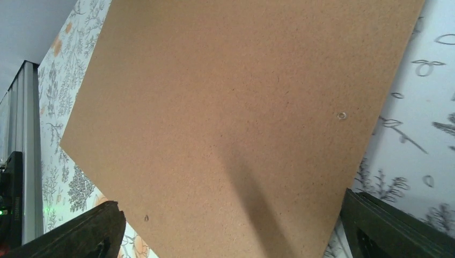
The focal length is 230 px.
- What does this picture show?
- A plain brown board lies at an angle on a white surface printed with plant drawings, with two dark gripper fingers at the bottom and a metal rail at the left.
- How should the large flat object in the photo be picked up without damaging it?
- Grip it gently by its edges and keep it flat so it doesn't bend or get chipped corners.
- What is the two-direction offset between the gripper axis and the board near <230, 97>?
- 0.2cm left / 2.8cm up
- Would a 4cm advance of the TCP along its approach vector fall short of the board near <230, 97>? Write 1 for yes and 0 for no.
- 1
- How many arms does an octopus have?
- An octopus has eight arms.
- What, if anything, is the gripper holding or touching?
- The edges of the brown board are right by the two dark fingers, but it isn't clear whether they are actually gripping it.
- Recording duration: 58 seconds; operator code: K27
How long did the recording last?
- It lasted 58 seconds.
